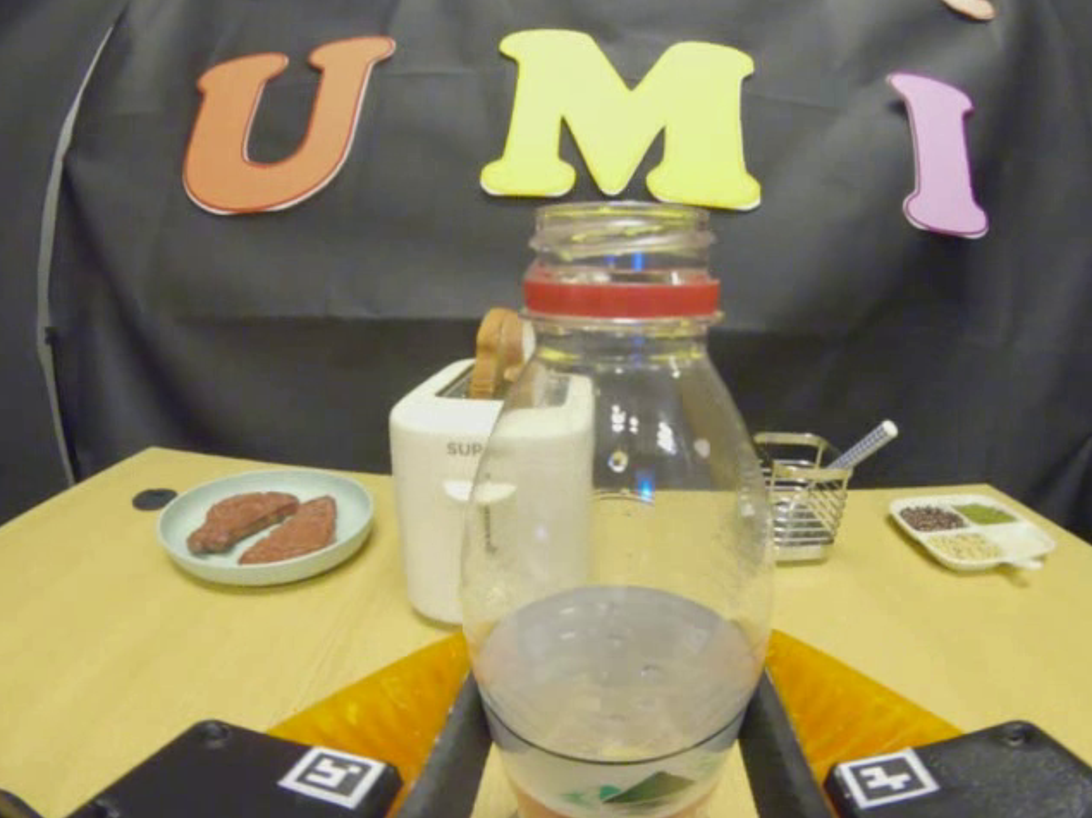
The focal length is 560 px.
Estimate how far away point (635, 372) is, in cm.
8.7
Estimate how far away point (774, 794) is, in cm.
7.8
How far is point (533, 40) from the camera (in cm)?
57.9
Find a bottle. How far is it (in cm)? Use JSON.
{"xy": [619, 552], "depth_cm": 8.5}
